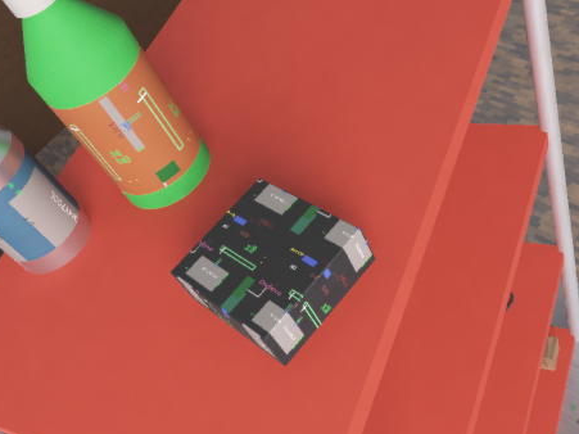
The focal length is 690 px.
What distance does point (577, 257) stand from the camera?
2050 millimetres

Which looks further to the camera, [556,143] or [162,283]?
[556,143]

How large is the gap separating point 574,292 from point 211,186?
0.565 m

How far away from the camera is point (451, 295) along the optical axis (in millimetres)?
570

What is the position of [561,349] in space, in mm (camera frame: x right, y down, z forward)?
(365, 178, 914)

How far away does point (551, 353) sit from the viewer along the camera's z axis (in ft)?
2.894

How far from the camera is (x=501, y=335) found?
2.445ft

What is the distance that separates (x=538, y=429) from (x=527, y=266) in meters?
0.230

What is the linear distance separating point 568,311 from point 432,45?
0.544 m

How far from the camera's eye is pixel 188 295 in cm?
40.6

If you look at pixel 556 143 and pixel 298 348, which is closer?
pixel 298 348

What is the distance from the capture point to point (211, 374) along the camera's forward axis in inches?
14.38

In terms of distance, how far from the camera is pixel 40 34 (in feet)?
1.244

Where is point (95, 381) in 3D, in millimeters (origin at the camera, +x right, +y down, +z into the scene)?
(-109, 93, 392)

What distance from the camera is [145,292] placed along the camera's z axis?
42.1cm

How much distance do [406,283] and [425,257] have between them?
246 mm
